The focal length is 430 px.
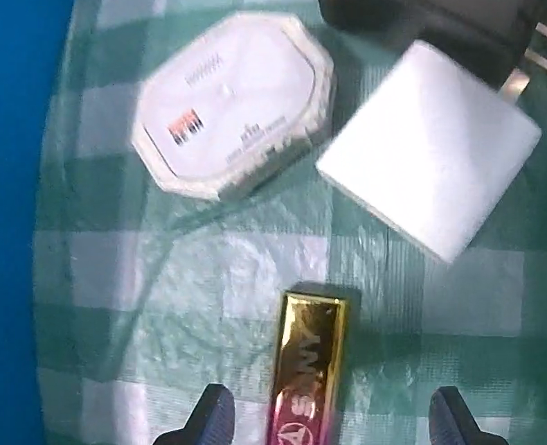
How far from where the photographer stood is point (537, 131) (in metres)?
0.105

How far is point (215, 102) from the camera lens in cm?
13.2

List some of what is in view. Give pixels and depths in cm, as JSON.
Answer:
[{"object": "white charger", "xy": [431, 161], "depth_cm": 11.1}, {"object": "white octagonal box", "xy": [232, 107], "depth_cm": 13.0}, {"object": "gold-and-pink lighter", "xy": [309, 398], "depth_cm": 13.2}]

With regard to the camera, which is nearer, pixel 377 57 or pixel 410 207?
pixel 410 207

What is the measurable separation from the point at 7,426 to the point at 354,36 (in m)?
0.204

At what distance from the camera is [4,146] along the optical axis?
0.482 ft

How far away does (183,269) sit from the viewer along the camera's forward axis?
0.153 metres

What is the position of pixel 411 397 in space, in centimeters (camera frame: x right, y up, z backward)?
(4.7, -6.0, -13.3)

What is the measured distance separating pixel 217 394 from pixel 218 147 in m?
0.072

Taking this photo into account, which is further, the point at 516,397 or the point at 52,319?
the point at 52,319

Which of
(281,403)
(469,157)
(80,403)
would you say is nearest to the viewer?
(469,157)

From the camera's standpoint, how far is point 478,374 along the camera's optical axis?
12.8 centimetres

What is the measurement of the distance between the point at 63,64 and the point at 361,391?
0.619 feet

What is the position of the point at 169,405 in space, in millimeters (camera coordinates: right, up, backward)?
(-42, -69, -152)

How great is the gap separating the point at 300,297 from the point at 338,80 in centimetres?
7.7

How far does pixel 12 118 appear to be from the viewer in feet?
0.490

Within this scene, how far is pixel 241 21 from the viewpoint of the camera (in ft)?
0.436

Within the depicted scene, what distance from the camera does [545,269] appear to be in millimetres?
125
